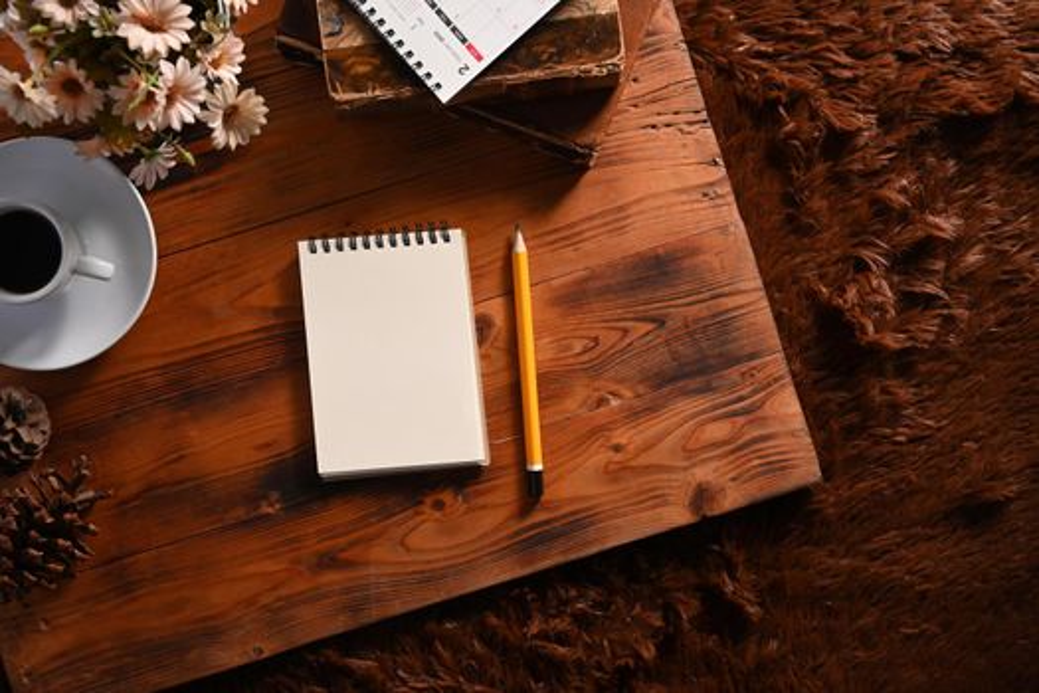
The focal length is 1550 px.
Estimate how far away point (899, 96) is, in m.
1.212
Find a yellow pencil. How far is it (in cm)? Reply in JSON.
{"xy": [527, 367], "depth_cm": 103.8}
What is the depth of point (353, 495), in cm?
104.3
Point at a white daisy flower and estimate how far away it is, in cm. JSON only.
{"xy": [181, 94], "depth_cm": 89.3}
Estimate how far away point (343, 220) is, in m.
1.045
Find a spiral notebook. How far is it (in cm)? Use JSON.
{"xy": [392, 353], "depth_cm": 103.2}
